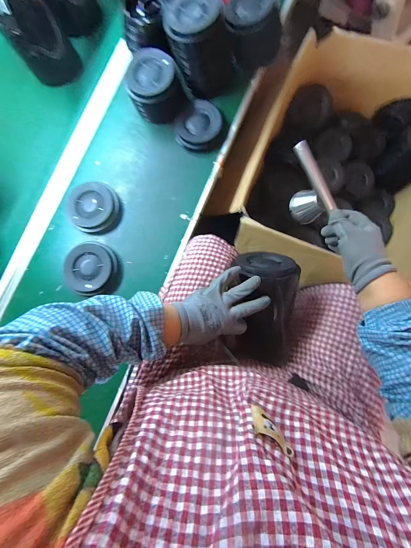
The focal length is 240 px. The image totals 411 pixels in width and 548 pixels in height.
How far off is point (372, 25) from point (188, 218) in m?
1.060

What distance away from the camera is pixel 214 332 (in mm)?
394

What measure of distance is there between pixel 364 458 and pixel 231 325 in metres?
0.223

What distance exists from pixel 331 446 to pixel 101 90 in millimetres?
858

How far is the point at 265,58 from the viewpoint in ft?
1.997

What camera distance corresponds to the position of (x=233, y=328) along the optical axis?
1.343 ft

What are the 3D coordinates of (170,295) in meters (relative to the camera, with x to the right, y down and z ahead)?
(-0.070, 0.043, 0.484)

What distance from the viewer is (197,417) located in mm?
255

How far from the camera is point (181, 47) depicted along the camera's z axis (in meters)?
0.544

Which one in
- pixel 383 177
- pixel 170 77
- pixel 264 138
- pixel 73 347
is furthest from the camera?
pixel 383 177

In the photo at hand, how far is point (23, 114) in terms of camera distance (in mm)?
645

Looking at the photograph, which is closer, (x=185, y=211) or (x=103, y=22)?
(x=185, y=211)

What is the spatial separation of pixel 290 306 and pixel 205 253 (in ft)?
0.634

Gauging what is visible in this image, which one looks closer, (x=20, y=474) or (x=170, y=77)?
(x=20, y=474)

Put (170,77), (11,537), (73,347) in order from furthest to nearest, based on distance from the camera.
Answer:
(170,77), (73,347), (11,537)

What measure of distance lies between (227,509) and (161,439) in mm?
84

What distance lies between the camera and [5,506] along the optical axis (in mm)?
154

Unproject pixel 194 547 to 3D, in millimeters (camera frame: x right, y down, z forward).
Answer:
(-8, 187, 166)

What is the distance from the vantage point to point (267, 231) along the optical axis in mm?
581

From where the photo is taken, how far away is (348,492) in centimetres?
20.2

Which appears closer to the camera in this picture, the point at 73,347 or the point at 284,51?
the point at 73,347

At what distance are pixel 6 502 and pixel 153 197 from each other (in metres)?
0.547

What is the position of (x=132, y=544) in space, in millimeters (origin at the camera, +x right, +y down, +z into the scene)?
(-47, 174, 157)
